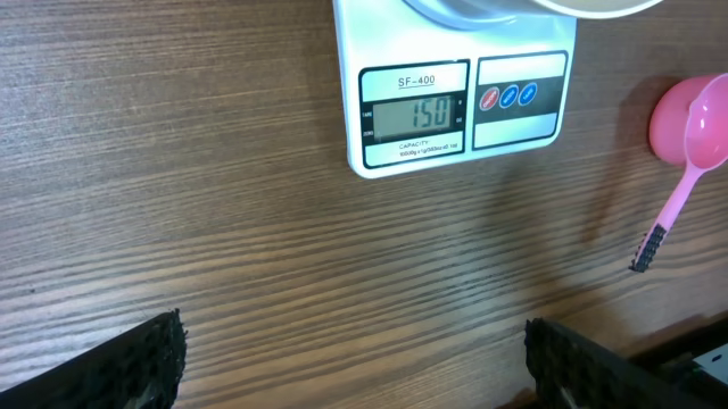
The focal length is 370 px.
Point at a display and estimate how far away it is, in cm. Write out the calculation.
Location: (415, 115)
Endpoints: (411, 100), (415, 132)
Apparent size = sqrt((415 - 411)^2 + (132 - 100)^2) = 32 px
Actual size ≈ 1.8 cm
Distance from the camera = focal length * actual size / apparent size = 370 * 1.8 / 32 = 20.8 cm
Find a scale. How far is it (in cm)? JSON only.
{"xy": [456, 72], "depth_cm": 20.8}
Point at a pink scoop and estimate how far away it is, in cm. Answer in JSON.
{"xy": [696, 149], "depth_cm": 30.0}
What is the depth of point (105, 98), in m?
0.173
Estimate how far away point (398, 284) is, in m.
0.260
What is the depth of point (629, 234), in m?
0.330
